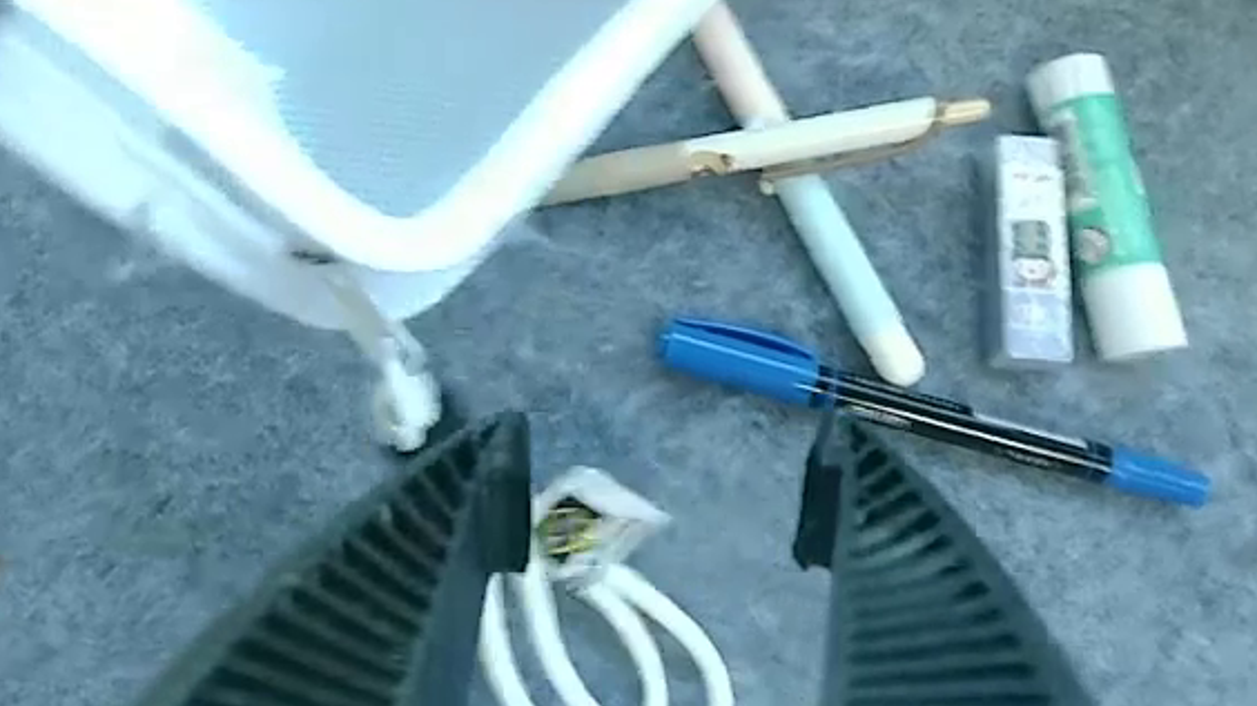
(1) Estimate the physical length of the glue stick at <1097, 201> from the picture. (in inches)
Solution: I'd put the glue stick at <1097, 201> at 3.2 in.
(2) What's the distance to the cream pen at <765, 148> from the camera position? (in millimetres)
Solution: Somewhere near 260 mm.
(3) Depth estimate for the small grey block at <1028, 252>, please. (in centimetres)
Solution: I'd say 25.5 cm.
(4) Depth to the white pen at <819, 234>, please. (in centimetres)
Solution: It's 26.5 cm away.
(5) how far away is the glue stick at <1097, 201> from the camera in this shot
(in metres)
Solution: It's about 0.258 m away.
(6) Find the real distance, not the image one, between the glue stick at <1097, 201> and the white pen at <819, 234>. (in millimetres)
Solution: Roughly 70 mm in a straight line.
